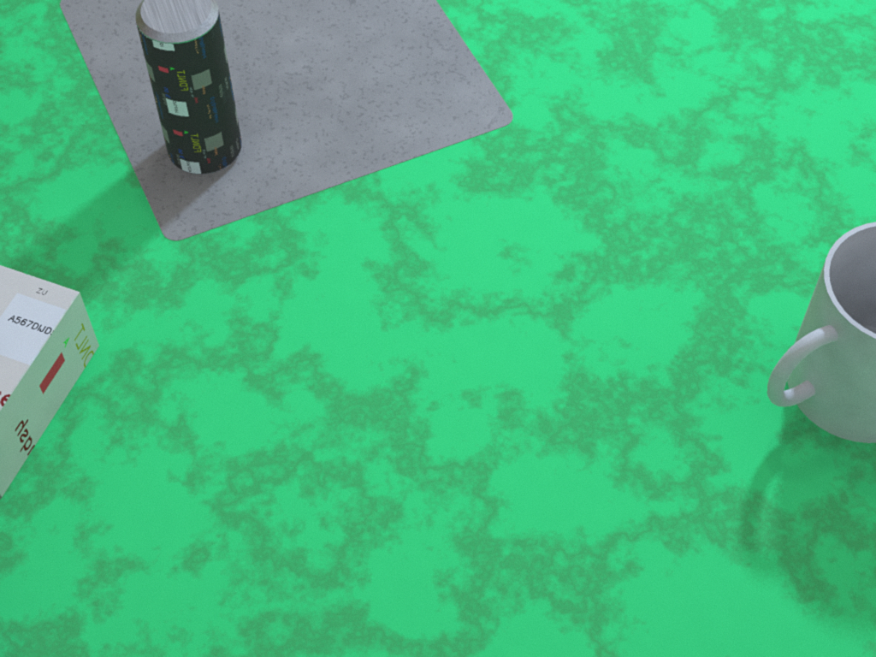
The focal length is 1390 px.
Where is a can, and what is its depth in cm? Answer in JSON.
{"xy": [191, 82], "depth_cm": 90.2}
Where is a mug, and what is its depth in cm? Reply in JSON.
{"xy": [837, 345], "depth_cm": 80.2}
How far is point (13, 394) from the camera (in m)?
0.81
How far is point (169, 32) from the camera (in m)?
0.87
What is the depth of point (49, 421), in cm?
86.4
